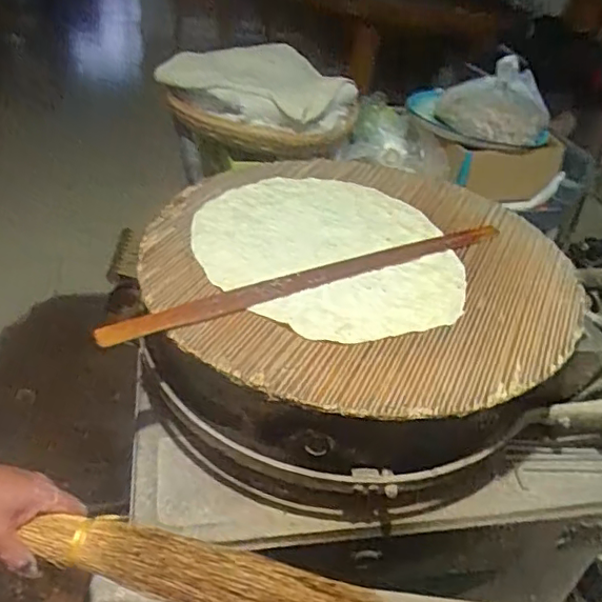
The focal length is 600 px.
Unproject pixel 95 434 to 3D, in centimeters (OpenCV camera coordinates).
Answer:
(-64.1, 41.5, 187.1)

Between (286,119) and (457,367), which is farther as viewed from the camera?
(286,119)

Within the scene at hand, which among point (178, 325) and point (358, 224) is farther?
point (358, 224)

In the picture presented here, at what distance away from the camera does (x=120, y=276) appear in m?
2.07

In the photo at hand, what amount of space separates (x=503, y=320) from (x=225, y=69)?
0.89 metres

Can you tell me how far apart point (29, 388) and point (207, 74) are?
121.9 cm

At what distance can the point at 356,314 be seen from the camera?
0.80m

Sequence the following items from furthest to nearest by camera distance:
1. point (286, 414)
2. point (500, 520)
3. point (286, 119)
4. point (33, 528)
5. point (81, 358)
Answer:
point (81, 358), point (286, 119), point (500, 520), point (286, 414), point (33, 528)

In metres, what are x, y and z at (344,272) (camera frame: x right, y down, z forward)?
(0.063, -0.042, 0.871)

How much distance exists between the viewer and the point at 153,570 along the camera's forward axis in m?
0.53

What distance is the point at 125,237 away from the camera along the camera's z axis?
2270 mm

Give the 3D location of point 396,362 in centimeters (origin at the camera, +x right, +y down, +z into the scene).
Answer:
(12.0, 7.8, 75.8)

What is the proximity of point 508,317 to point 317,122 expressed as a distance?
682 mm

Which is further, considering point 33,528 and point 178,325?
point 178,325

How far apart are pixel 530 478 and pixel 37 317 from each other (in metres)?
1.83

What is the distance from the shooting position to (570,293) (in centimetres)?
91.4

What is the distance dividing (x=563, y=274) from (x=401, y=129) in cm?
75.2

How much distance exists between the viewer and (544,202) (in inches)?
58.91

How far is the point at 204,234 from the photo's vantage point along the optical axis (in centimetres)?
89.2

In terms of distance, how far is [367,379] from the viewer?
28.61 inches

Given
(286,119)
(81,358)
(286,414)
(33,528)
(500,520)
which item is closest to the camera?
(33,528)

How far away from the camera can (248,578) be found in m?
0.54
